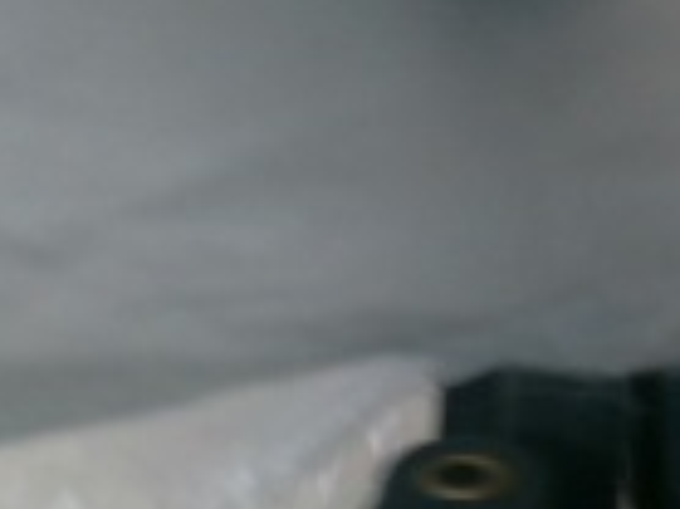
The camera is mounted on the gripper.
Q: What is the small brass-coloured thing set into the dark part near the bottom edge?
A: It is a round metal ring with a dark hole in its middle, like an eyelet or a threaded insert.
Q: Where along the depth axis is the spot at pixel (442, 124), counting from the camera? Roughly is fine. Don't use digits.
A: Sixteen centimetres
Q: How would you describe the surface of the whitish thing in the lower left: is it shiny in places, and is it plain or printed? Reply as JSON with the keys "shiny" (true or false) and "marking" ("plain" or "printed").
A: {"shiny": true, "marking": "plain"}
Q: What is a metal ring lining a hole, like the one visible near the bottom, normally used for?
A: Reinforcing a hole or taking a fastener
Q: How much distance lies between the spot at pixel (80, 384) and the spot @ (340, 26), point to point? Roughly is fine. Don't use digits.
A: Seven centimetres
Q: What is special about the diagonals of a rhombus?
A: The diagonals of a rhombus cross at right angles and cut each other in half.
